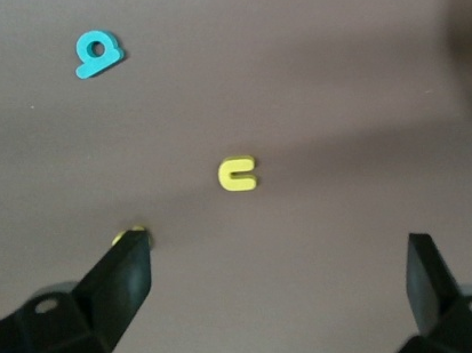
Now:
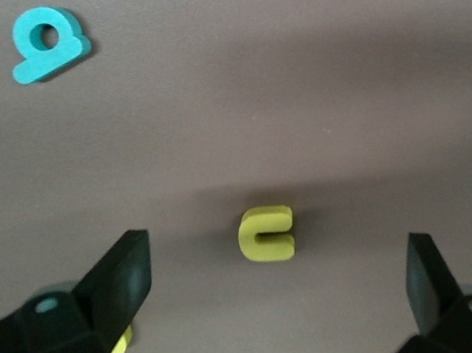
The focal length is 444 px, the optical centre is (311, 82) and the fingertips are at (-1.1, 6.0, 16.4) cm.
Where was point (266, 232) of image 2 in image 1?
[236, 172]
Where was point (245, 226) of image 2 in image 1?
[223, 167]
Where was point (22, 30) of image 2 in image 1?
[82, 45]
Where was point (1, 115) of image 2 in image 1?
[66, 99]
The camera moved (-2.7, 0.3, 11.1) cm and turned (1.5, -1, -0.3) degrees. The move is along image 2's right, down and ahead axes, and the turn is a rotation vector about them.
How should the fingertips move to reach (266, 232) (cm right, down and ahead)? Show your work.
Match in image 1: (236, 172)
Lens distortion: small
With the camera's turn undone = (236, 172) rotated by (-1.5, 1, 0.3) degrees = (243, 184)
Disparity in y = 184 - 232 = -48 px
Pixels from centre = 184 - 82 = 102 px
Depth = (focal length * move down - pixels from centre * move ahead) / disparity = (444 * 0.3 - 102 * 11.1) / (-48) = (133.2 - 1132.2) / (-48) = -999 / (-48) = 20.8 cm
Right of the camera = (x - centre x) * depth / focal length = (266 - 311) * 20.8 / 444 = -2.1 cm
Down from the camera = (y - centre y) * depth / focal length = (232 - 82) * 20.8 / 444 = 7.0 cm
Offset = (right, down, depth) - fingertips = (-2.1, 7.0, 20.8) - (-1.1, 6.0, 16.4) = (-1.0, 1.0, 4.4) cm
Would closing now pinch that exact spot? no
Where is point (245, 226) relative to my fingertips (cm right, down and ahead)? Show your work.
Match in image 1: (223, 167)
Lens distortion: small
With the camera's turn undone = (223, 167) rotated by (-1.5, 1, 0.3) degrees = (230, 178)
Disparity in y = 178 - 226 = -48 px
Pixels from centre = 178 - 82 = 96 px
Depth = (focal length * move down - pixels from centre * move ahead) / disparity = (444 * 0.3 - 96 * 11.1) / (-48) = (133.2 - 1065.6) / (-48) = -932.4 / (-48) = 19.4 cm
Right of the camera = (x - centre x) * depth / focal length = (245 - 311) * 19.4 / 444 = -2.9 cm
Down from the camera = (y - centre y) * depth / focal length = (226 - 82) * 19.4 / 444 = 6.3 cm
Offset = (right, down, depth) - fingertips = (-2.9, 6.3, 19.4) - (-1.1, 6.0, 16.4) = (-1.8, 0.3, 3.0) cm
Would closing now pinch that exact spot? no
